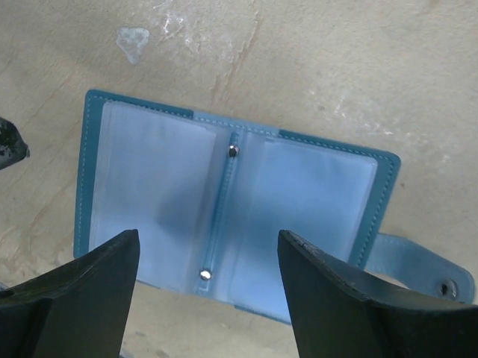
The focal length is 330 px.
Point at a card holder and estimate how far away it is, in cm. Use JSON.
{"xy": [205, 179], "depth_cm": 16.2}
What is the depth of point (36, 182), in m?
0.190
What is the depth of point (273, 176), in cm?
15.8
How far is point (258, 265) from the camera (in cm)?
17.1
